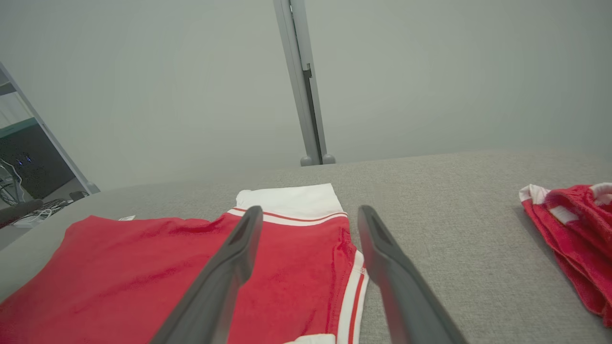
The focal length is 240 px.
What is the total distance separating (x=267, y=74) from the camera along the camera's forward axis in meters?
0.657

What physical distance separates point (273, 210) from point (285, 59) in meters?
0.498

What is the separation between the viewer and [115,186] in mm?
992

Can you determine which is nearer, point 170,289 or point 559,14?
point 170,289

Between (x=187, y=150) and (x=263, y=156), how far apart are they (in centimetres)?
28.4

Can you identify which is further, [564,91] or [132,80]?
[132,80]

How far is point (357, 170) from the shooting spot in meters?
0.392

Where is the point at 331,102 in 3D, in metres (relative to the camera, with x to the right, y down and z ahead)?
(0.074, -0.251, 0.667)

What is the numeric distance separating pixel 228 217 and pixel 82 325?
17.6 cm

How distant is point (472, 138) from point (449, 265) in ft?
1.952

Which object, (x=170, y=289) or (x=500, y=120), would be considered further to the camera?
(x=500, y=120)

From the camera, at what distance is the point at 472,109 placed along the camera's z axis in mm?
608

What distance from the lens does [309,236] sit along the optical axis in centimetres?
25.3

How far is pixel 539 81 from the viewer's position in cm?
54.3

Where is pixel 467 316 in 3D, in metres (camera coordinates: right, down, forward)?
(0.123, 0.095, 0.173)

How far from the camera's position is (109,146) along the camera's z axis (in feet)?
2.901

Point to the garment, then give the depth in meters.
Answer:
(119, 267), 0.276 meters

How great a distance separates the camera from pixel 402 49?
22.26 inches
